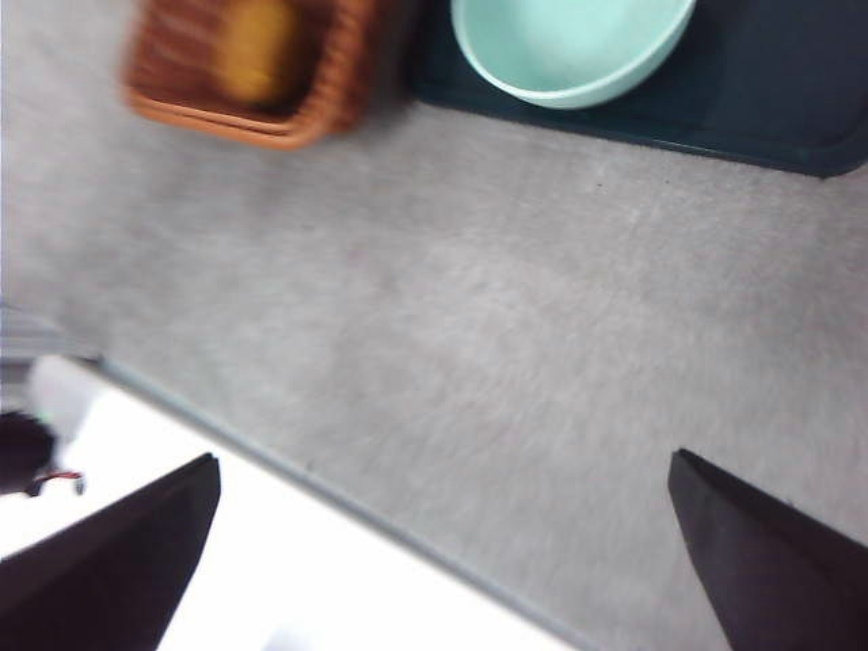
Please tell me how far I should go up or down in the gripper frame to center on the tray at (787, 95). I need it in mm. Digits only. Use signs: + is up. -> 68
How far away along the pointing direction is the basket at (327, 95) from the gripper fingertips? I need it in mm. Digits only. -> 265
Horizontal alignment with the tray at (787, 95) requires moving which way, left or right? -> right
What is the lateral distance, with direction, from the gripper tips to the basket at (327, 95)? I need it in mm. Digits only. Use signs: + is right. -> -66
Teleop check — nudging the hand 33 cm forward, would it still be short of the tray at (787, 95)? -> no
